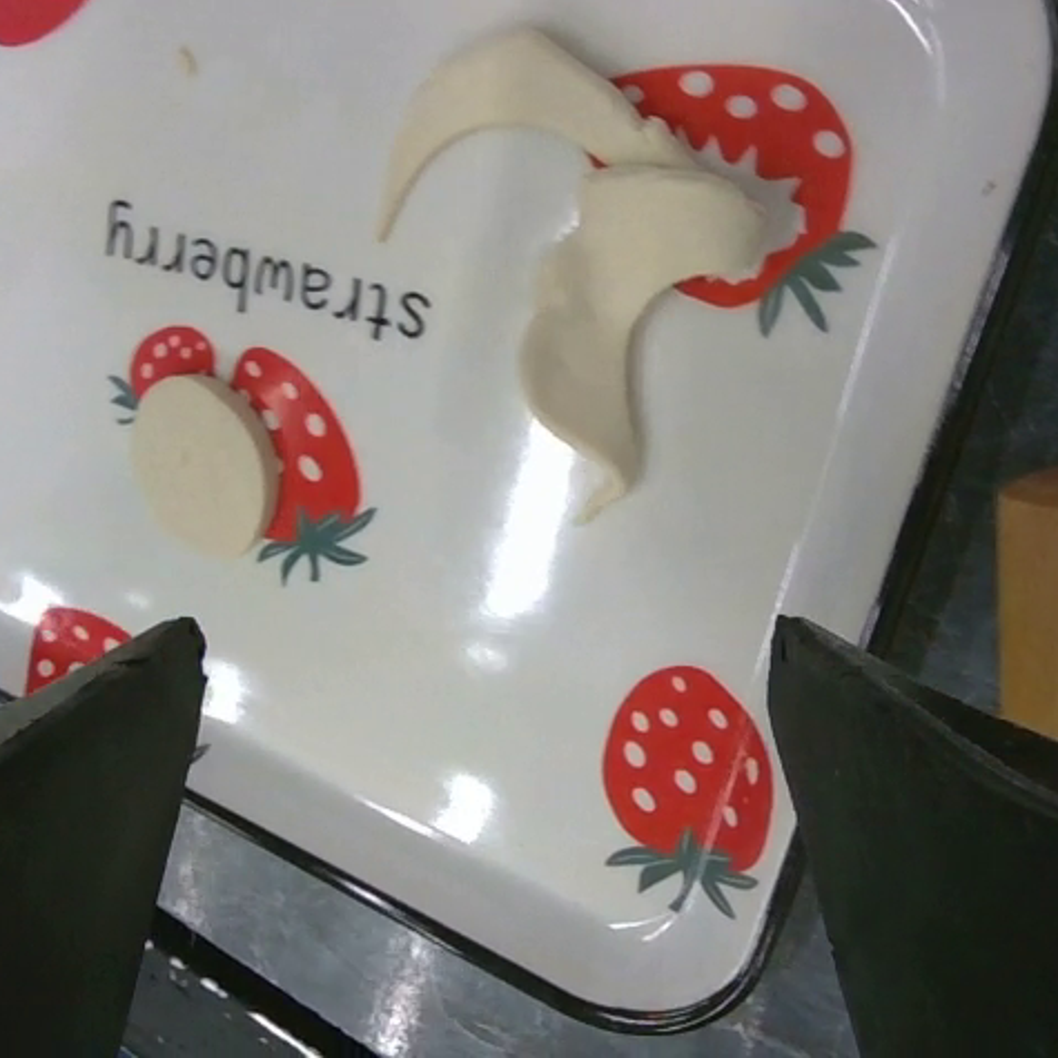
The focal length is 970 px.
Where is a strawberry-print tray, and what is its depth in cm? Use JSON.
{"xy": [99, 154], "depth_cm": 26.9}
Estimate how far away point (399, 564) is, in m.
0.26
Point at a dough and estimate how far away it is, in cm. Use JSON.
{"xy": [203, 466], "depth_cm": 27.5}
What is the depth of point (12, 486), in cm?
32.1
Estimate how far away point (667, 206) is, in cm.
19.0
